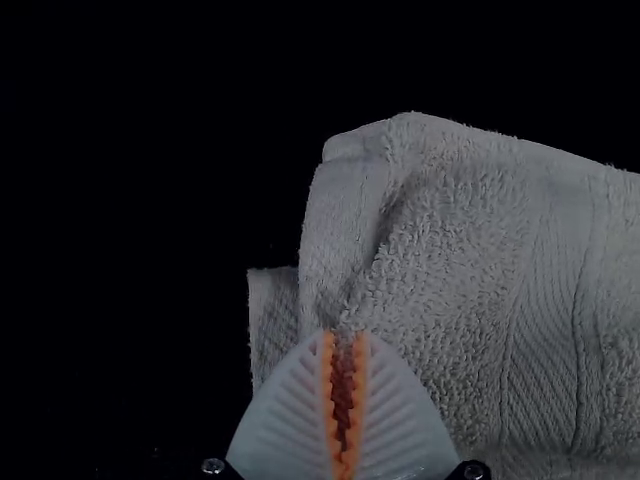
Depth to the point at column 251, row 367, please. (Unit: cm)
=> Looks like 15.5 centimetres.
